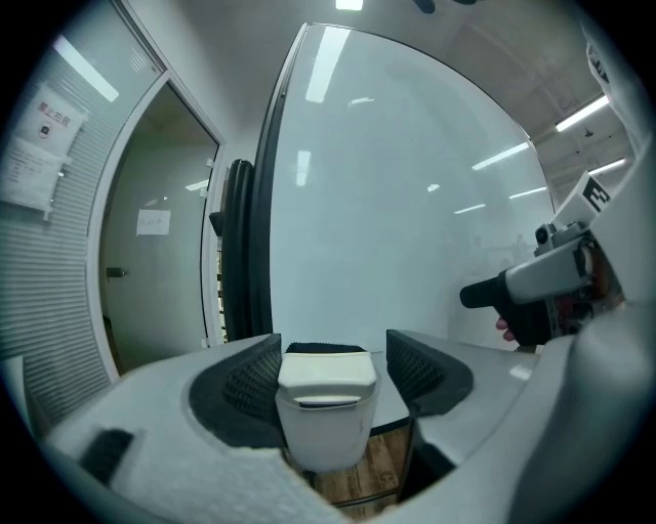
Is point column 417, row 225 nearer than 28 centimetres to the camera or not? yes
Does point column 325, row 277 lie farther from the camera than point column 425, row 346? yes
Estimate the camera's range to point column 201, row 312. around 112.9 centimetres
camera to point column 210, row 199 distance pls around 116.3 centimetres
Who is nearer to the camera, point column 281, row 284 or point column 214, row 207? point column 281, row 284
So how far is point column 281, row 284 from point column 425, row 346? around 11.4 centimetres
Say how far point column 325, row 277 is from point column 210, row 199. around 161.5 centimetres
